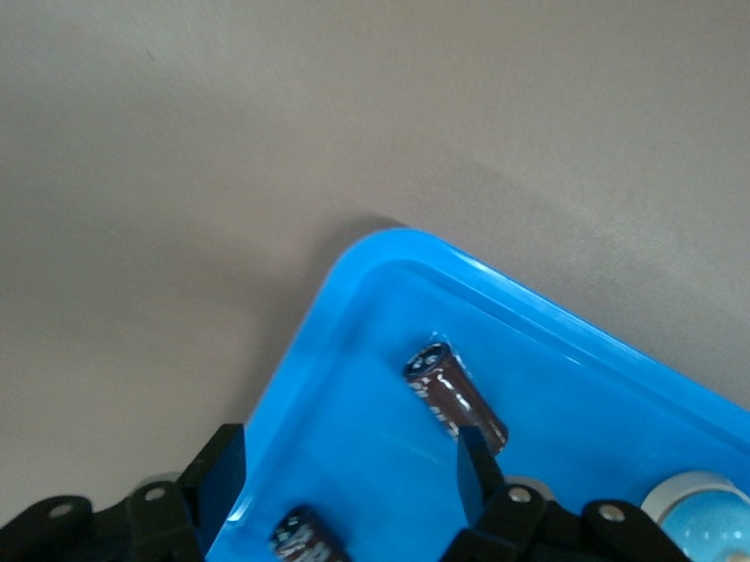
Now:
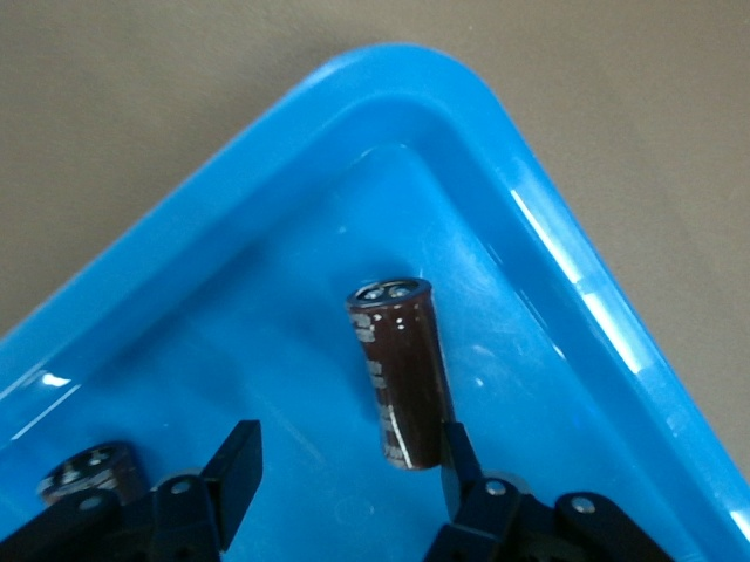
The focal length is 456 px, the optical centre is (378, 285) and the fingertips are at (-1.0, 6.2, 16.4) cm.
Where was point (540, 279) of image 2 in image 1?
[515, 318]
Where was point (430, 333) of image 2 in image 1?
[460, 375]
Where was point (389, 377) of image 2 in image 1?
[445, 412]
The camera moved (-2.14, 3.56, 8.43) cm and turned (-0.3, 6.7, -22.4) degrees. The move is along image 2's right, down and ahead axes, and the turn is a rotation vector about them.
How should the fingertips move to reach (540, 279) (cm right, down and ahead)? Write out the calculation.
In image 1: (515, 318)
Lens distortion: small
Without the rotation = (515, 318) rotated by (0.3, -6.7, 22.4) degrees = (438, 353)
Disparity in x = 438 - 540 = -102 px
Pixels from centre = 438 - 378 = 60 px
Depth = (focal length * move right - pixels from centre * move ahead) / disparity = (456 * (-2.14) - 60 * 8.43) / (-102) = (-975.84 - 505.8) / (-102) = -1481.64 / (-102) = 14.5 cm
Right of the camera = (x - centre x) * depth / focal length = (540 - 378) * 14.5 / 456 = 5.2 cm
Down from the camera = (y - centre y) * depth / focal length = (279 - 285) * 14.5 / 456 = -0.2 cm
Offset = (right, down, depth) - fingertips = (5.2, -0.2, 14.5) - (-1.0, 6.2, 16.4) = (6.2, -6.4, -1.9) cm
Between the fingers? no
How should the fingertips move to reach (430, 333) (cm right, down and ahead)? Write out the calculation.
In image 1: (460, 375)
Lens distortion: small
Without the rotation = (460, 375) rotated by (0.3, -6.7, 22.4) degrees = (368, 386)
Disparity in x = 368 - 430 = -62 px
Pixels from centre = 368 - 378 = -10 px
Depth = (focal length * move right - pixels from centre * move ahead) / disparity = (456 * (-2.14) - (-10) * 8.43) / (-62) = (-975.84 - (-84.3)) / (-62) = -891.54 / (-62) = 14.4 cm
Right of the camera = (x - centre x) * depth / focal length = (430 - 378) * 14.4 / 456 = 1.6 cm
Down from the camera = (y - centre y) * depth / focal length = (333 - 285) * 14.4 / 456 = 1.5 cm
Offset = (right, down, depth) - fingertips = (1.6, 1.5, 14.4) - (-1.0, 6.2, 16.4) = (2.6, -4.7, -2.0) cm
Between the fingers? no
